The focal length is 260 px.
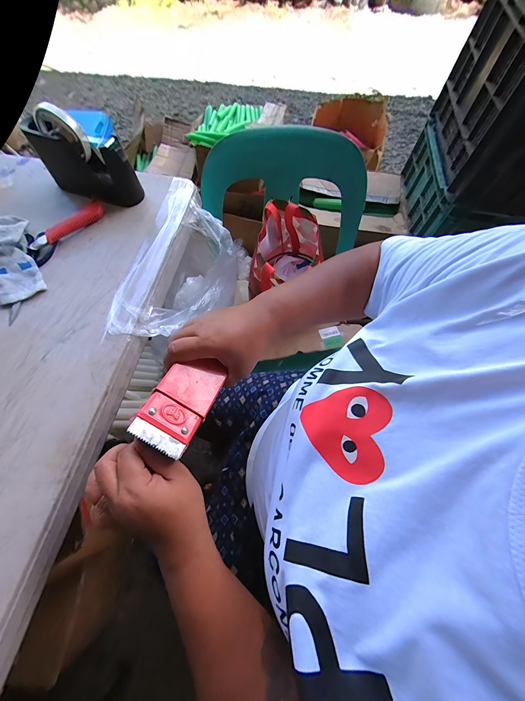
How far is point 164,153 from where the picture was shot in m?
1.199

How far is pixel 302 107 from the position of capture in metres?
2.110

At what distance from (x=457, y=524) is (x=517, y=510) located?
3.0 centimetres

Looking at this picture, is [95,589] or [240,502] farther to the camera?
[95,589]

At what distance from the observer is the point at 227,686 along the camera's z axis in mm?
211

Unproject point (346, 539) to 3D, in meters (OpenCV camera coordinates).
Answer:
(0.056, 0.125, 0.173)

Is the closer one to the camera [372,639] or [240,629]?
[372,639]

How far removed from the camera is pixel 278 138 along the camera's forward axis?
1.872 feet

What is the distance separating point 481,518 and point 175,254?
1.736 ft

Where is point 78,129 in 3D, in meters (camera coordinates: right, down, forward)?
(-0.306, -0.367, 0.436)

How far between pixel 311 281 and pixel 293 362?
1.182 ft

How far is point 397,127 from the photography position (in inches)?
76.90

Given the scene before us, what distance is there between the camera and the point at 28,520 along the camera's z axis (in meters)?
0.303

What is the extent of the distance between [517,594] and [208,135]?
1360mm

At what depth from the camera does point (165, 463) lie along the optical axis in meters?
0.247

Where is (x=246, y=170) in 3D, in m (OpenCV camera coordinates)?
(-0.038, -0.428, 0.624)

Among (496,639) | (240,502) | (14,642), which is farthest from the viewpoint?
(240,502)

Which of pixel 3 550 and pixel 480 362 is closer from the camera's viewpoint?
pixel 480 362

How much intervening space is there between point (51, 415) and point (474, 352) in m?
0.466

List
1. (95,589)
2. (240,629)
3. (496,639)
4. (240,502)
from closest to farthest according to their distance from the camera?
(496,639) → (240,629) → (240,502) → (95,589)

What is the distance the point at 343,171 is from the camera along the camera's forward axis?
0.619 metres

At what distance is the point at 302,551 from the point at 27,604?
338 millimetres

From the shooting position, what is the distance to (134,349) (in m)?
0.414
